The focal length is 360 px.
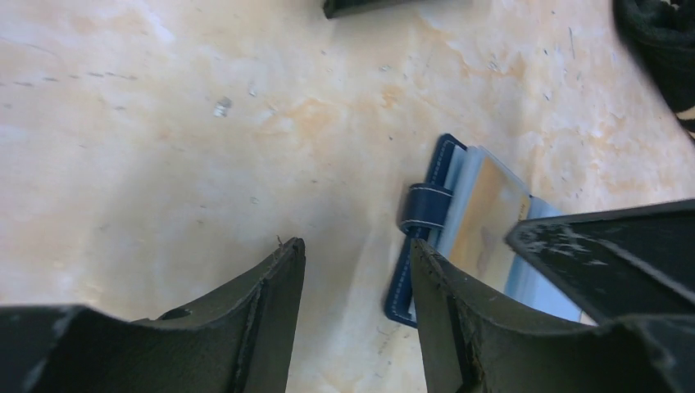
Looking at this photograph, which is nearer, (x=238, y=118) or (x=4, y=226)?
(x=4, y=226)

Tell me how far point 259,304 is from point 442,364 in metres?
0.05

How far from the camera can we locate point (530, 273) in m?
0.22

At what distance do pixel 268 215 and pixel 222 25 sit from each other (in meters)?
0.08

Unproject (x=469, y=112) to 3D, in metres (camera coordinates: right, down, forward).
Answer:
(0.070, -0.051, 0.213)

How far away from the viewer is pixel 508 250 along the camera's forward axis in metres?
0.21

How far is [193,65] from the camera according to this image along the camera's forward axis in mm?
137

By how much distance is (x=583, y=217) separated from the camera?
136 millimetres

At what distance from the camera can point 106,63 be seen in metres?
0.12

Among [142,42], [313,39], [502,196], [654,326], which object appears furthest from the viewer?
[502,196]

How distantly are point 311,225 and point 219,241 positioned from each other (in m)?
0.04

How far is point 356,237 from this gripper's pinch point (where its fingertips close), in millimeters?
21

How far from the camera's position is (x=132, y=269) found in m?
0.12

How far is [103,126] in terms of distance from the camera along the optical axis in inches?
4.78

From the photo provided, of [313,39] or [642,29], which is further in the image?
[642,29]

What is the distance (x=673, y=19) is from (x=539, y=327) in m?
0.37

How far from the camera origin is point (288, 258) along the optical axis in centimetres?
11.1

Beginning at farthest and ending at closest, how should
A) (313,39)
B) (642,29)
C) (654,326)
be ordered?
(642,29)
(313,39)
(654,326)

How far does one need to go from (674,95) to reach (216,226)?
0.43m

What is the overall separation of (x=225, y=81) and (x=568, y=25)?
10.61 inches

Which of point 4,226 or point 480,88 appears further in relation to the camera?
point 480,88

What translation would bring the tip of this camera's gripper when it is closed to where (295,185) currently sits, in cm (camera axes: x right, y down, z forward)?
(-2.5, -2.4, 0.6)

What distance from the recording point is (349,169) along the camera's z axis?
17.0 cm

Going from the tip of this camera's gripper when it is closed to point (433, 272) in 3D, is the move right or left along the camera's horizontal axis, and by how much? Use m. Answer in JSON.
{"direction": "right", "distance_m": 0.023}

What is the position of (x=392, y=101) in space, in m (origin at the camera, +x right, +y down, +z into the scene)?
(0.021, -0.050, 0.185)

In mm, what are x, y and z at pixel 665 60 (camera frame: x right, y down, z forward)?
(276, -121, 310)

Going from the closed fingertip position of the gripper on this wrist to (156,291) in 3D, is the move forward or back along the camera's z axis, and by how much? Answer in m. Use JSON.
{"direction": "back", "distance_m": 0.022}
